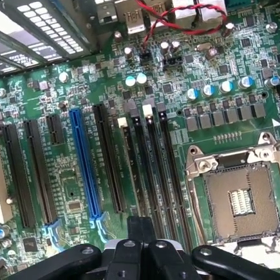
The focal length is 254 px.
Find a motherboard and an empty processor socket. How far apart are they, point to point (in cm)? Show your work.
Motherboard: pixel (62, 183), depth ≈ 21.9 cm
Empty processor socket: pixel (243, 197), depth ≈ 20.0 cm
Gap in the image plane ≈ 14.7 cm
Depth gap = 21.9 − 20.0 = 1.9 cm
Straight-line distance = √(gap in the image plane² + depth gap²) = √(14.7² + 1.9²) = 14.8 cm
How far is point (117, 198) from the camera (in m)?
0.21
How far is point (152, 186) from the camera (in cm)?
20.7
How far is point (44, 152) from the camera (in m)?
0.22
